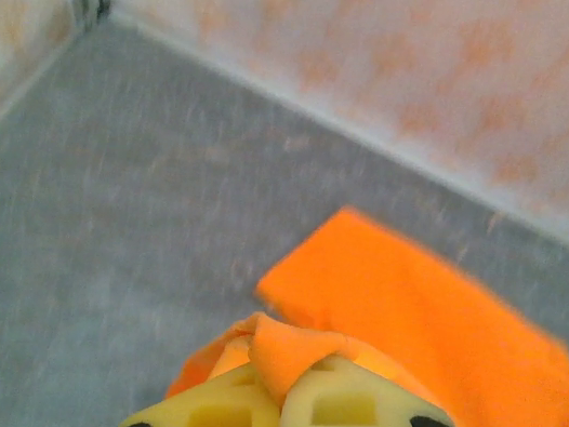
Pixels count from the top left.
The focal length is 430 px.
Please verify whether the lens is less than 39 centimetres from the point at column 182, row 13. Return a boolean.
False
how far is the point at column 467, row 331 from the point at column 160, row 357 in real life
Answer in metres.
It's about 0.314 metres.
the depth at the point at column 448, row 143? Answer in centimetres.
I'd say 54.3 centimetres.
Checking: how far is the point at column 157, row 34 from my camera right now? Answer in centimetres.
The depth is 52.1 centimetres.
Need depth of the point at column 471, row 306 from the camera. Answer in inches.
Maybe 18.5 inches.
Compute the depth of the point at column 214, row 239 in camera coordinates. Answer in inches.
The camera is 17.0 inches from the point at column 214, row 239.
